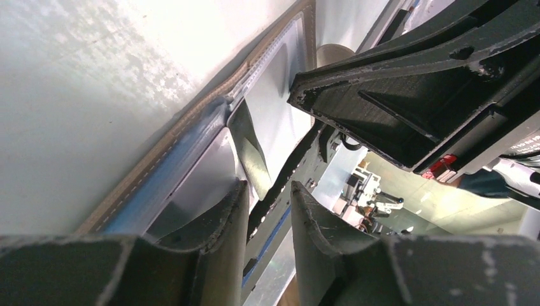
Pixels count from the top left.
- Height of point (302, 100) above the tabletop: 1.6 cm
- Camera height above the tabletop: 7.1 cm
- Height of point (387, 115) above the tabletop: 5.7 cm
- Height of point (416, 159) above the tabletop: 8.2 cm
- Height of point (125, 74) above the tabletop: 0.0 cm
